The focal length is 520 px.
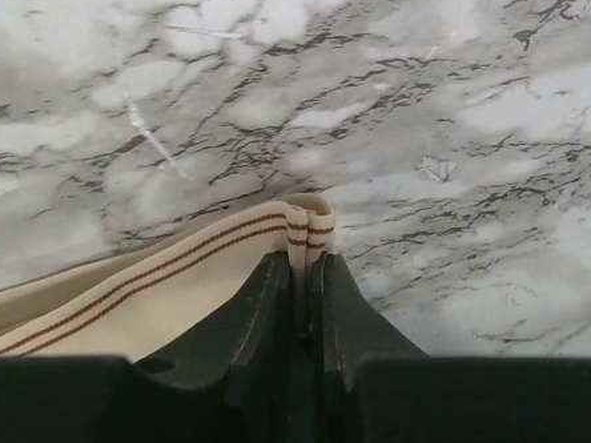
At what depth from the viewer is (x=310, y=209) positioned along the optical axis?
0.504ft

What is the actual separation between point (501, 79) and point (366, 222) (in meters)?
0.06

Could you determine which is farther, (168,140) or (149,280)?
(149,280)

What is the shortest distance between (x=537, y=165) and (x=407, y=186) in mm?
40

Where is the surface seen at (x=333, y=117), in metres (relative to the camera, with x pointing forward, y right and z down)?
(0.139, 0.010, -0.028)

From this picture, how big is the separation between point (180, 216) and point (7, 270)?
0.06 m

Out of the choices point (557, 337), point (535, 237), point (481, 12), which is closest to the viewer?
point (481, 12)

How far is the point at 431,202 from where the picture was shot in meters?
0.16

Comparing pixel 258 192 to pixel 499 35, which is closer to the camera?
pixel 499 35

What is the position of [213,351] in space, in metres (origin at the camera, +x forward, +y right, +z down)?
(0.080, -0.012, 0.019)

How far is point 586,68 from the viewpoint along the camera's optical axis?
135 mm

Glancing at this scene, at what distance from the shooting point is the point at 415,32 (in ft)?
0.42

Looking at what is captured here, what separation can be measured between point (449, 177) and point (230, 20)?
0.08 meters

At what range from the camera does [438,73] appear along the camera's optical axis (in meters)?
0.13

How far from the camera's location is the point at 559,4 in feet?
0.41

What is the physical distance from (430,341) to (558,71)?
4.22 inches

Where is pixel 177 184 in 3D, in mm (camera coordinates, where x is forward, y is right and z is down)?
(149, -33, -11)

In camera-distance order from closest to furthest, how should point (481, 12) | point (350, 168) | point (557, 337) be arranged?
1. point (481, 12)
2. point (350, 168)
3. point (557, 337)

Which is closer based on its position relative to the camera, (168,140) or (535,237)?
(168,140)

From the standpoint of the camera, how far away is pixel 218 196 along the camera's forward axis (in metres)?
0.15

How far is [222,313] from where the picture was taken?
0.10 m

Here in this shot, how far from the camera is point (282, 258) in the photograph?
134mm

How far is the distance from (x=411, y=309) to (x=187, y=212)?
0.283 ft
